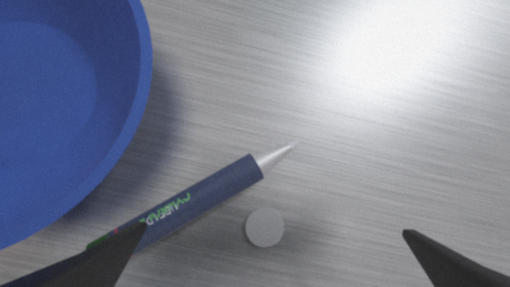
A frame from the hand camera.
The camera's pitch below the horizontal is 78 degrees.
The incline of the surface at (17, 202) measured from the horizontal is 39 degrees.
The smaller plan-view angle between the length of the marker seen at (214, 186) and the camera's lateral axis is 30 degrees.
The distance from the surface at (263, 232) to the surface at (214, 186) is 36 mm.
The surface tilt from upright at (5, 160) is 90 degrees.
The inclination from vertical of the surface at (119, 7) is 38 degrees.
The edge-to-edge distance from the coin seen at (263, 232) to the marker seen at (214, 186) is 13 mm.
